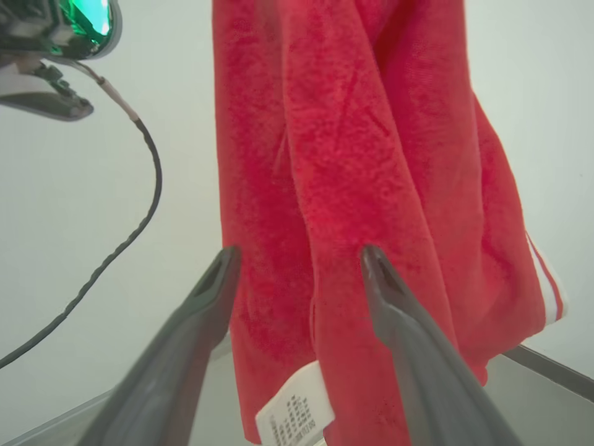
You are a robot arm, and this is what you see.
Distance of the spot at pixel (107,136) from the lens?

62.8 cm

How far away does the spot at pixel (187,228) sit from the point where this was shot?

74.0 cm

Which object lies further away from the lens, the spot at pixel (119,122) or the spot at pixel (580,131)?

the spot at pixel (119,122)

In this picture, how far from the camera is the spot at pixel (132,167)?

67.3 cm

